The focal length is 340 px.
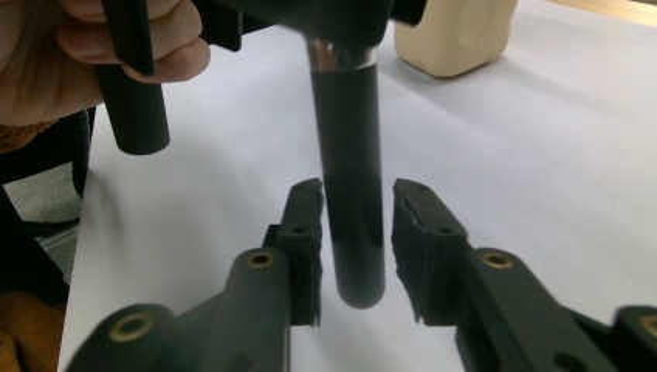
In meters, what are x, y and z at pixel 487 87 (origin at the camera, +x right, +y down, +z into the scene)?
(0.131, -0.080, 0.275)

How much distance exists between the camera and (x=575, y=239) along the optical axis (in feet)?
0.56

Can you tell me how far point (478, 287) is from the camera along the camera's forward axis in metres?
0.06

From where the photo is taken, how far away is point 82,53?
123 millimetres

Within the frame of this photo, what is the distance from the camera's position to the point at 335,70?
82 mm

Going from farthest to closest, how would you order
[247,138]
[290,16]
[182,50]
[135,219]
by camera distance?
1. [247,138]
2. [135,219]
3. [182,50]
4. [290,16]

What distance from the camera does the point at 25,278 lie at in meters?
0.40

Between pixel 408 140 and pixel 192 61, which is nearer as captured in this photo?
pixel 192 61

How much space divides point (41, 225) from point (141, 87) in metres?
1.45

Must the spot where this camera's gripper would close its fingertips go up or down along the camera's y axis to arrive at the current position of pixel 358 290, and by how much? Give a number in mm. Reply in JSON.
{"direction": "down", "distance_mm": 29}

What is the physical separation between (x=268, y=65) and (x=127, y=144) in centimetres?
24.8

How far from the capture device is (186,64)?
0.14 meters

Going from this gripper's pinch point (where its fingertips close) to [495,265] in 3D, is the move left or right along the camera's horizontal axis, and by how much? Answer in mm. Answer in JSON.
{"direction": "right", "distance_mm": 25}

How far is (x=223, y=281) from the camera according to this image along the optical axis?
0.616 feet

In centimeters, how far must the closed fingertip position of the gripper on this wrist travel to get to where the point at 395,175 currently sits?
11.6

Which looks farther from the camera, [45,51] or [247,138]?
[247,138]

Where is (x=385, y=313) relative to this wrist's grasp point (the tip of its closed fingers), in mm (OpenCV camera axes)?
(18, 55, 47)

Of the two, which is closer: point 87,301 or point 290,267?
point 290,267

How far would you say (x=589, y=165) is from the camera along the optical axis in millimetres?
201

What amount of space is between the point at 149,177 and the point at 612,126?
1.099ft

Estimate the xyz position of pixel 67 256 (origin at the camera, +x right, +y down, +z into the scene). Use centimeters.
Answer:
(-88.4, 24.2, 113.3)

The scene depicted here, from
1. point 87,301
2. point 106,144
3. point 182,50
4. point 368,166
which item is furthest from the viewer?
point 106,144

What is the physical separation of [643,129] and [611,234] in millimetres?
96

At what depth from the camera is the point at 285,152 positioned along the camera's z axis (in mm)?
259

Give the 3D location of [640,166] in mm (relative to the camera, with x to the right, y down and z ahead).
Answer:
(181, -11, 193)

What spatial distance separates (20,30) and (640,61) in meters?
0.39

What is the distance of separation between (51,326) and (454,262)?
31.4 centimetres
